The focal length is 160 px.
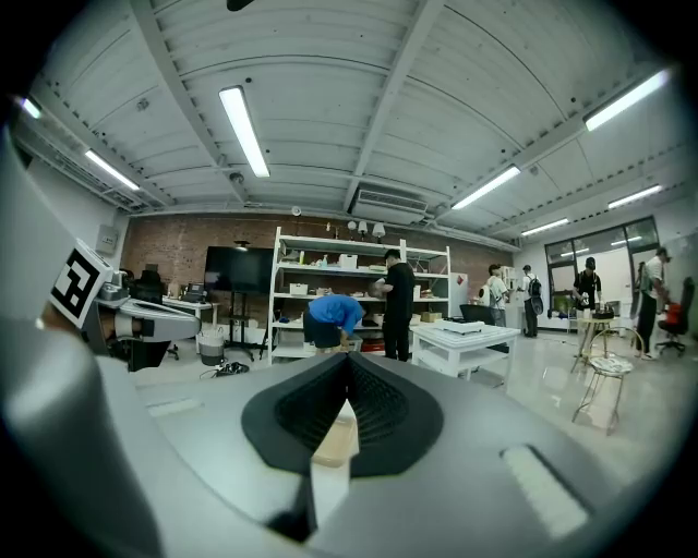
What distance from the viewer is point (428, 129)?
4.758 feet

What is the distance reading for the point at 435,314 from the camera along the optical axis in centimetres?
262.1

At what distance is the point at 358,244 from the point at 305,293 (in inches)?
42.61

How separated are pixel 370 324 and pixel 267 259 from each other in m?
1.889

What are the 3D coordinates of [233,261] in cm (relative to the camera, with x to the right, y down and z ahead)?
(-182.7, -18.5, 234.9)

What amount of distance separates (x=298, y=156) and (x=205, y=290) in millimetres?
2600

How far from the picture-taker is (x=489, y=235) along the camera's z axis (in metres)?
3.632

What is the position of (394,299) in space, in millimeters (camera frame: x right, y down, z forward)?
(581, 334, 2017)

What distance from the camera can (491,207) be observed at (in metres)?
2.724

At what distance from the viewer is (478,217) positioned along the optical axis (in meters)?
3.197

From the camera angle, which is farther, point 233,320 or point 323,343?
point 233,320

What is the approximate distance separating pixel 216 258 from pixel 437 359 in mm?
3228

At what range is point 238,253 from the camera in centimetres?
237.4

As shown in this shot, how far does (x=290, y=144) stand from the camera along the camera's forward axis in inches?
70.43

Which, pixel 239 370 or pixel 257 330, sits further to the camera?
pixel 257 330

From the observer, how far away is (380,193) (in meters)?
2.523

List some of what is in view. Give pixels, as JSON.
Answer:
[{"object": "tray", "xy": [336, 441]}]

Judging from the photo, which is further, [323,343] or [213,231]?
[213,231]
